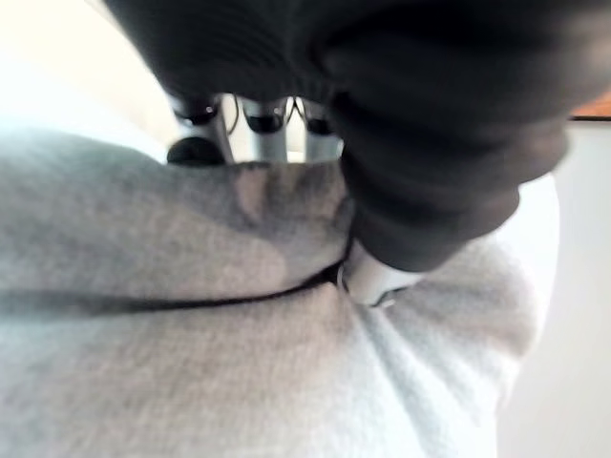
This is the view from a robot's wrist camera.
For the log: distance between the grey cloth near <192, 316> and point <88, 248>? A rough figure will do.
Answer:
approximately 3 cm
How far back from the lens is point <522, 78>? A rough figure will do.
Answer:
approximately 4 cm
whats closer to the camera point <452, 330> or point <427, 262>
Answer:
point <427, 262>
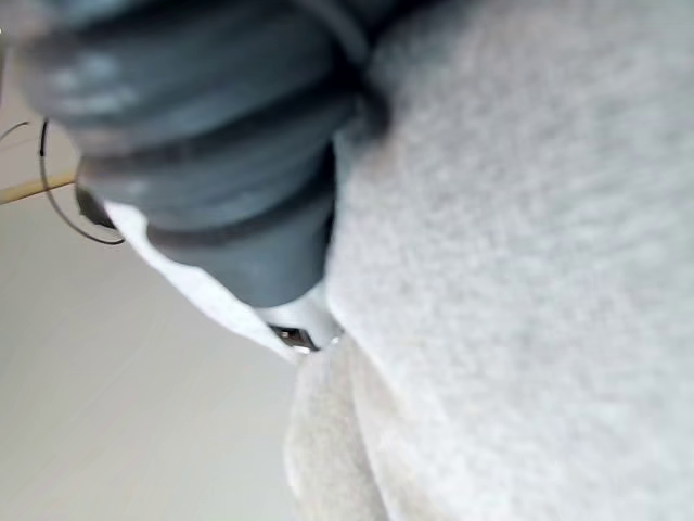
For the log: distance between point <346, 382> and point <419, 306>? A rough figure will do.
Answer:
approximately 4 cm
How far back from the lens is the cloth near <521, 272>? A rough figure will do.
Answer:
approximately 5 cm
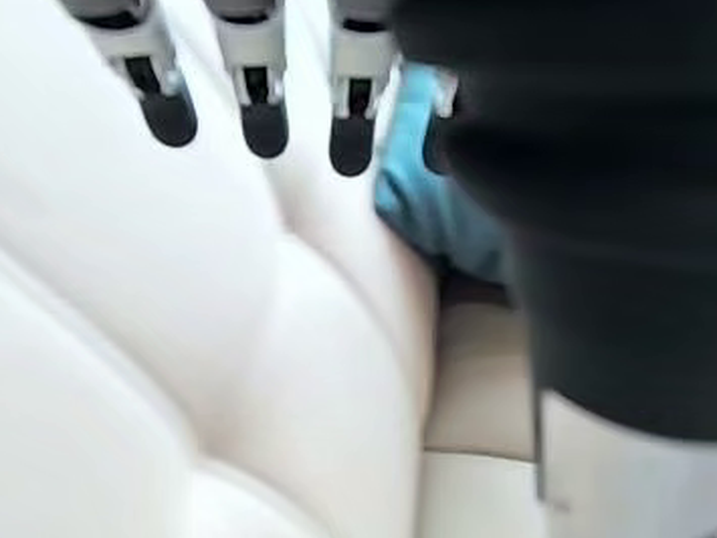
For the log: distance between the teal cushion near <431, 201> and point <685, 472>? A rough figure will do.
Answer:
approximately 50 cm
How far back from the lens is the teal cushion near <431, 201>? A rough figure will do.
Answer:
approximately 56 cm
